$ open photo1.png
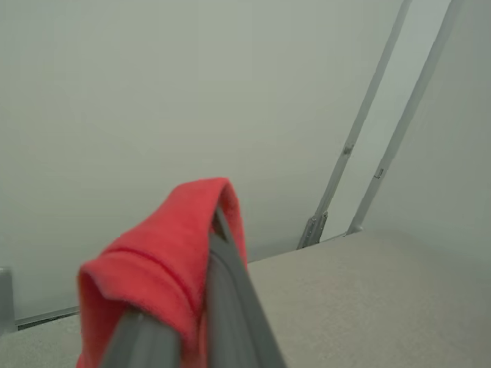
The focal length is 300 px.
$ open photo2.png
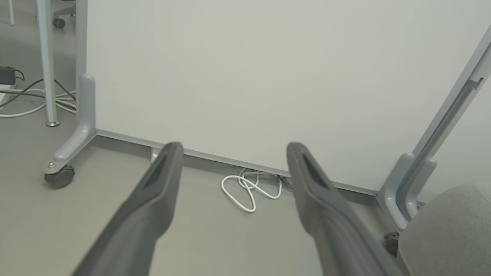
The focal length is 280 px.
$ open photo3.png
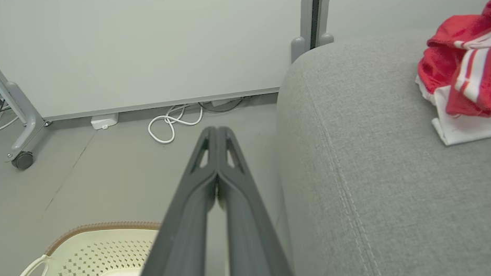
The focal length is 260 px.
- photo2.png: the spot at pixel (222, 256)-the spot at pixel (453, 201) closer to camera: the spot at pixel (453, 201)
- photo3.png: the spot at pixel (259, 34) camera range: 27.9 inches
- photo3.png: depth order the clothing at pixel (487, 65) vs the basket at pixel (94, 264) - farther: the basket
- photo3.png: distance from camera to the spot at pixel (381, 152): 10.1 inches
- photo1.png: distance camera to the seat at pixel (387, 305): 23.6 inches
